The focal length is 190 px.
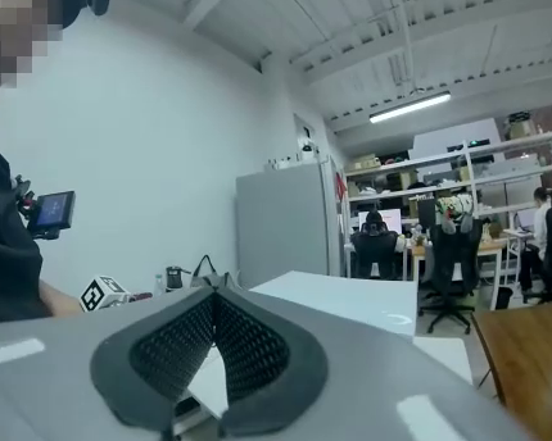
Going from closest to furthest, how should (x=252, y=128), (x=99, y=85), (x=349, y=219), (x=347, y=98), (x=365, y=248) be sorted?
(x=99, y=85), (x=252, y=128), (x=365, y=248), (x=347, y=98), (x=349, y=219)

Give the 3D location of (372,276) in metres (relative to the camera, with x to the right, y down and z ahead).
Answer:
(1.134, 0.647, 2.258)

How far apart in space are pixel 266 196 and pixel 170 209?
1.701ft

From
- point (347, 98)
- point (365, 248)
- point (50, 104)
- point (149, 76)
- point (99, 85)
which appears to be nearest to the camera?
point (50, 104)

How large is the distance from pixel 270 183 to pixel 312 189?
22.9 cm

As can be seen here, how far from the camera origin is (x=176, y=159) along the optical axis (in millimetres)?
921

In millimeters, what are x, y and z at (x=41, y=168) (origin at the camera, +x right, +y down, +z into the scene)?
(-887, -181, 388)

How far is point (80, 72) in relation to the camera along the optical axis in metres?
0.449

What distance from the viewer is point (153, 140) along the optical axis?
2.645 ft

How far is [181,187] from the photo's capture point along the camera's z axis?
0.949m

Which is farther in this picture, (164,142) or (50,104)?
(164,142)

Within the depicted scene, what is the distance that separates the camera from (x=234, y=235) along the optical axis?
1.261 metres

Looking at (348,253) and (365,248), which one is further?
(348,253)

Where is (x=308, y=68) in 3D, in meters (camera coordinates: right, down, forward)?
(0.473, -1.715, 1.913)

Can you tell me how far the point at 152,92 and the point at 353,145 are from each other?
3.475 m

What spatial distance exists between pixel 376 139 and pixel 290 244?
315.8 centimetres

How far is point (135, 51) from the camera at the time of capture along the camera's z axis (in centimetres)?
66.5

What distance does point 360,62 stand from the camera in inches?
65.35

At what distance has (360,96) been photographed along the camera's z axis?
2612 mm

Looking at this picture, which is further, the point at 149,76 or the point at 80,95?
the point at 149,76

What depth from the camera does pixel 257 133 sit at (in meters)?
1.525

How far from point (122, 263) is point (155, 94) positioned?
926 millimetres

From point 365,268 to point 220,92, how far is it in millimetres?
2348
